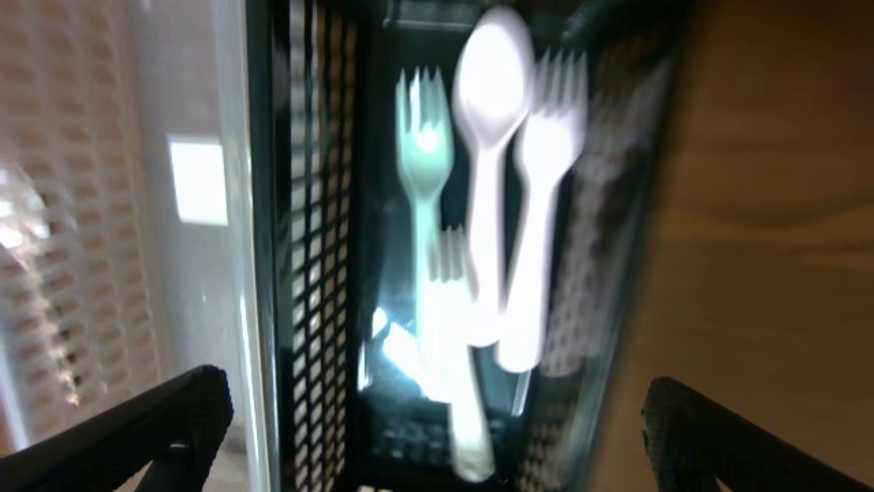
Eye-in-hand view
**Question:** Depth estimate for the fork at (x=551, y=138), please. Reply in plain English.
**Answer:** About 19.4 cm.

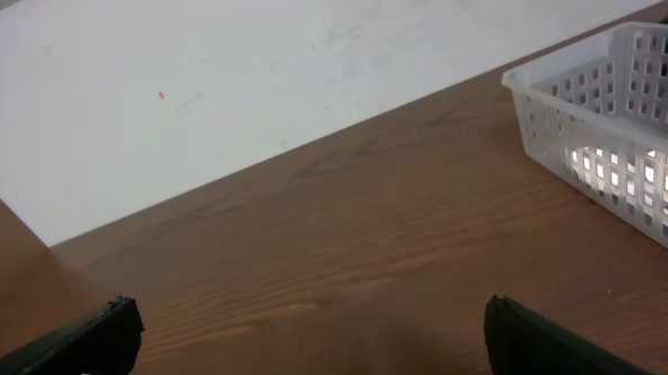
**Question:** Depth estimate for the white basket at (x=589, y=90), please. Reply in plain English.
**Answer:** About 35.5 cm.

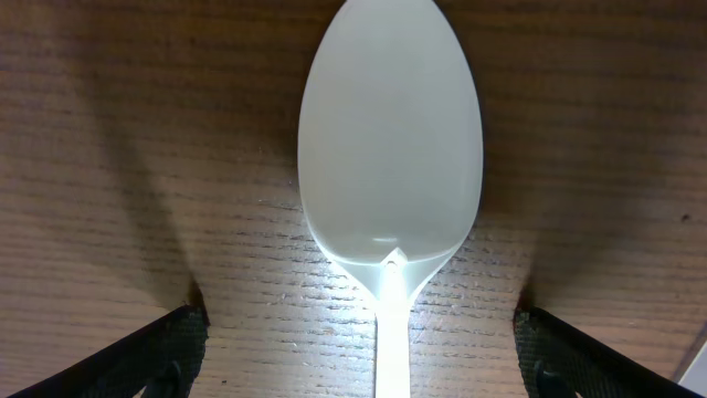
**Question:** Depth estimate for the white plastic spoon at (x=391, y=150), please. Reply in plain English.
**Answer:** About 7.0 cm.

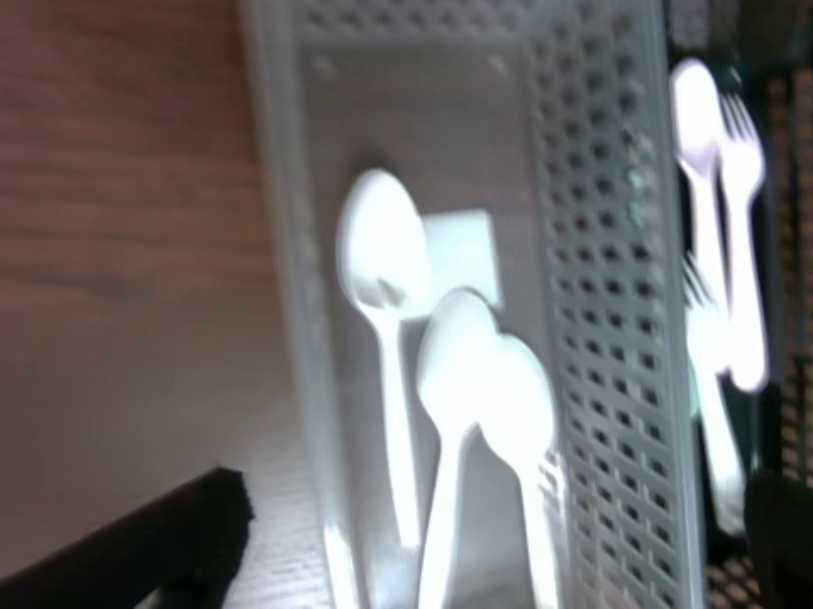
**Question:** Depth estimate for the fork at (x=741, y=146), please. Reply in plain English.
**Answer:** About 28.8 cm.

